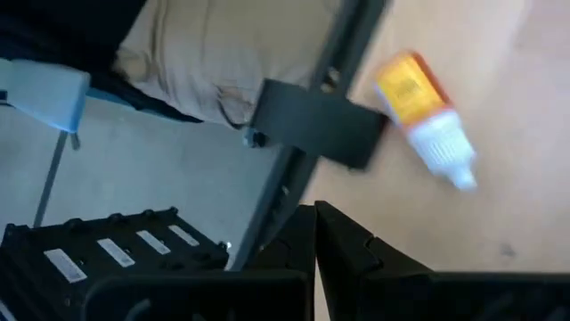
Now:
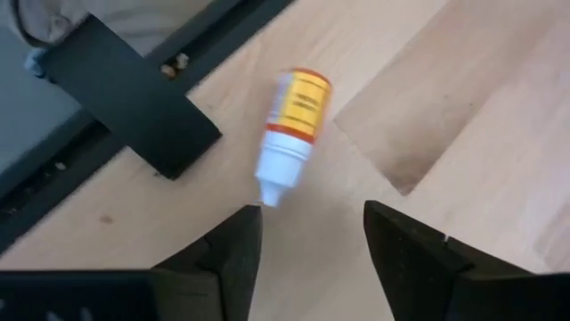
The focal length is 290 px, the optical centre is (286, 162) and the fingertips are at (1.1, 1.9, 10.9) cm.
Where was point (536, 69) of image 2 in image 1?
out of view
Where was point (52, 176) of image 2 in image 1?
[283, 201]
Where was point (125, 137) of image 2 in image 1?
[316, 151]
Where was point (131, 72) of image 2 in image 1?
[304, 104]
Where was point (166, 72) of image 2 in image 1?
[326, 91]
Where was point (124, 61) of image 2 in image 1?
[297, 100]
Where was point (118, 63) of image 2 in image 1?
[294, 103]
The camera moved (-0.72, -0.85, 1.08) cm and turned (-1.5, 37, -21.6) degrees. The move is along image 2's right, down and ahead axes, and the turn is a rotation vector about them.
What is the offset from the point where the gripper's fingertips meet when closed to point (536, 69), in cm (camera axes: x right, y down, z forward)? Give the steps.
Match in image 1: out of view, so can't triangulate
Estimated depth ≈ 14.7 cm
Right of the camera ≈ 12.8 cm
Down from the camera ≈ -4.8 cm
From the fingertips = (right, down, depth) - fingertips = (12.8, -4.8, 14.7) - (1.1, 1.9, 10.9) = (11.7, -6.7, 3.8) cm
Between the fingers? no
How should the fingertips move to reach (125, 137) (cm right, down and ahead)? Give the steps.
Match in image 1: (316, 151)
Lens distortion: small
Corrected for the turn = (316, 151) rotated by (1.5, -37, 21.6) degrees = (121, 115)
Disparity in y = 115 - 137 = -22 px
Pixels from centre = 115 - 162 = -47 px
Depth = (focal length · move down - pixels from centre · move ahead) / disparity = (290 · (-0.85) - (-47) · 1.08) / (-22) = (-246.5 - (-50.76)) / (-22) = -195.74 / (-22) = 8.9 cm
Right of the camera = (x - centre x) · depth / focal length = (125 - 286) · 8.9 / 290 = -4.9 cm
Down from the camera = (y - centre y) · depth / focal length = (137 - 162) · 8.9 / 290 = -0.8 cm
From the fingertips = (right, down, depth) - fingertips = (-4.9, -0.8, 8.9) - (1.1, 1.9, 10.9) = (-6.0, -2.7, -2.0) cm
Between the fingers? no
